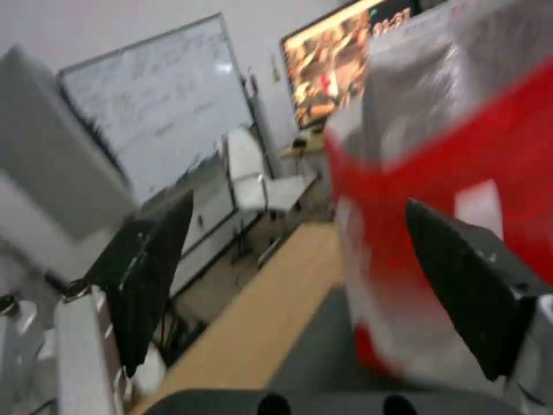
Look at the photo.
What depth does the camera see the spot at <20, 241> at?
Estimated at 210 cm.
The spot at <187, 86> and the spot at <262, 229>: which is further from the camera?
The spot at <262, 229> is farther.
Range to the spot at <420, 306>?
It's 24 cm away.
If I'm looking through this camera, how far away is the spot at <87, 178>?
Its depth is about 133 cm.
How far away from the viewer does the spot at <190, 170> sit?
About 287 cm from the camera.
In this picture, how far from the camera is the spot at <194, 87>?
Depth: 294 cm.
